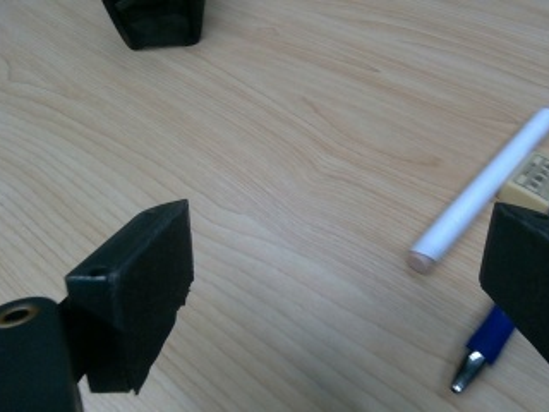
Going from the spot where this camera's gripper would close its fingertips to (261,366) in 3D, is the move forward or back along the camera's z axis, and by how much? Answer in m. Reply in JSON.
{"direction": "forward", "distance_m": 0.035}

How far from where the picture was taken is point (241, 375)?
145 millimetres

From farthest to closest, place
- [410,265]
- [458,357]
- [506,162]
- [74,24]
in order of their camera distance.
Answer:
[74,24], [506,162], [410,265], [458,357]

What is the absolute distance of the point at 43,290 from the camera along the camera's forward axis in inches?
6.88

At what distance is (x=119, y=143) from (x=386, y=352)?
191 mm

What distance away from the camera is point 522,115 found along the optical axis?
0.226 m

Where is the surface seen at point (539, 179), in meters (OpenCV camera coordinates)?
(0.133, -0.013, 0.177)

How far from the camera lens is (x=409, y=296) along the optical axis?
6.26 inches

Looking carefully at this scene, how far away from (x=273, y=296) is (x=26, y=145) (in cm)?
18.5

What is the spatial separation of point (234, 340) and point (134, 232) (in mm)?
91

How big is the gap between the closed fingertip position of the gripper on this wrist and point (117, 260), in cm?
6.2

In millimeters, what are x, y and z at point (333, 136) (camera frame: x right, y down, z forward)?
(36, -42, 224)

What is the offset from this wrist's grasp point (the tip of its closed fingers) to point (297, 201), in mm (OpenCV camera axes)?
(-4, -9, 84)

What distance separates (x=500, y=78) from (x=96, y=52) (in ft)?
0.999

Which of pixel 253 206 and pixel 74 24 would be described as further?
pixel 74 24

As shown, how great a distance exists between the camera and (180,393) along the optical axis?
0.143 meters

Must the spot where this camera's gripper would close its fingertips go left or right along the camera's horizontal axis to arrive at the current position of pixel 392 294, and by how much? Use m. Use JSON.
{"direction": "right", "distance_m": 0.035}

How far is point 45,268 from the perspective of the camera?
0.183 metres

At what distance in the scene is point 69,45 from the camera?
311 mm

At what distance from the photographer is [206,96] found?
25.7 cm

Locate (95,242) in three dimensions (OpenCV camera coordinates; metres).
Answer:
(-0.088, 0.018, 0.189)

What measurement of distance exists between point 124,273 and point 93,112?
22.3cm

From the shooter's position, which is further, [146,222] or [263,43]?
[263,43]

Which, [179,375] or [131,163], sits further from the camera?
[131,163]

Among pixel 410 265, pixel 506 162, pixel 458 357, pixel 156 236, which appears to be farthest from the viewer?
pixel 506 162

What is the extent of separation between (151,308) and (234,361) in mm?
84

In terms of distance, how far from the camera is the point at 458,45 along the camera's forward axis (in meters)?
0.280
